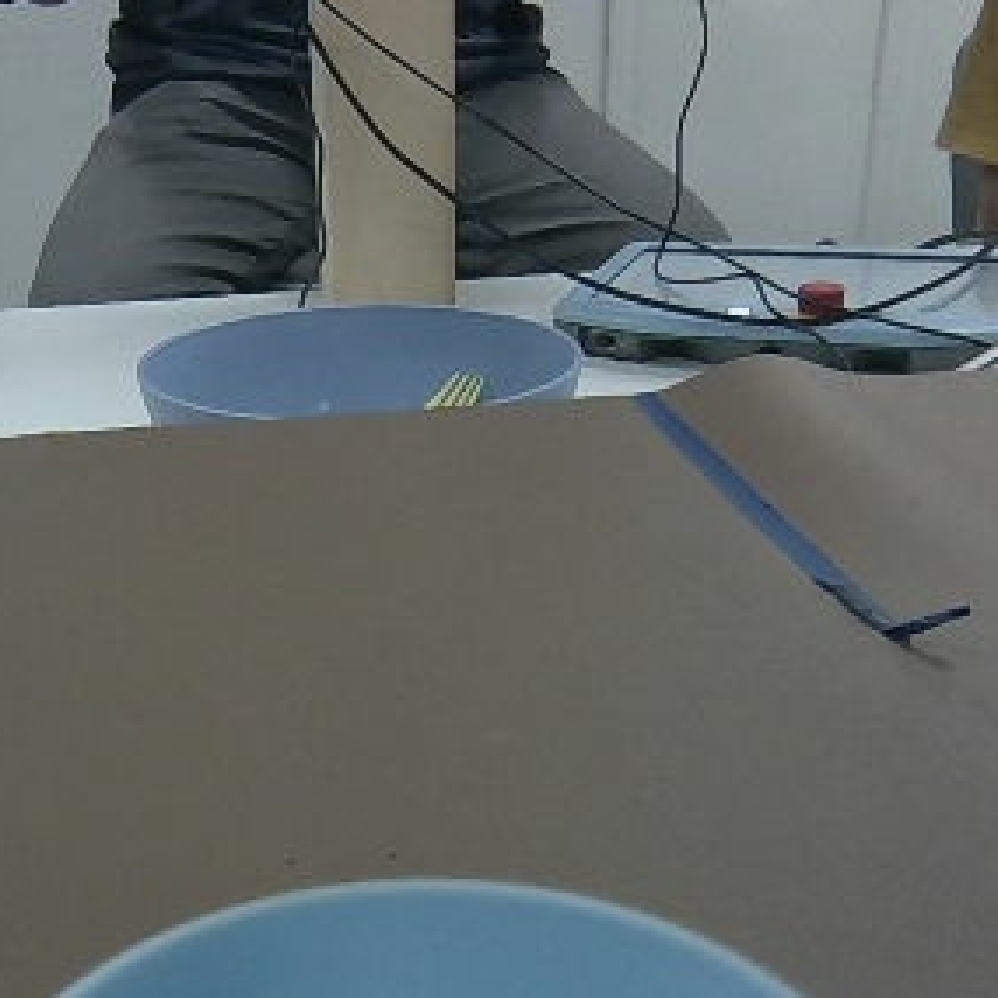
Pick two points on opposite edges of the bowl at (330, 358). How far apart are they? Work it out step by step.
Real size ≈ 19.8 cm
Edge pixels: (138, 373), (571, 342)
Size in pixels = sqrt((571 - 138)^2 + (373 - 342)^2) = 434 px
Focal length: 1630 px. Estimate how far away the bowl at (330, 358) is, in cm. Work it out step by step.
Distance from the camera = focal length * real size / size in pixels = 1630 * 19.8 / 434 = 74.4 cm
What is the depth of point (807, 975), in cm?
30.1
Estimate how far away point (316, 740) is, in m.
0.39
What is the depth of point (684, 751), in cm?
37.9
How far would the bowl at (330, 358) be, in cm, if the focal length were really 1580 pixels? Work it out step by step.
Distance from the camera = focal length * real size / size in pixels = 1580 * 19.8 / 434 = 72.1 cm
